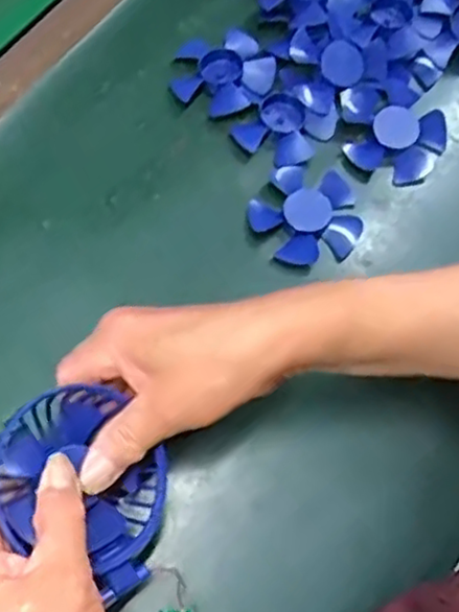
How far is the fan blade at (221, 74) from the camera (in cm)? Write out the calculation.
Edge pixels: (171, 82), (274, 81)
True span ≈ 7.3 cm
Apparent span = √((274 - 171)² + (82 - 81)²) = 103 px
Focal length ≈ 720 px
Distance from the camera = focal length · true span / apparent span = 720 · 7.3 / 103 = 51.0 cm
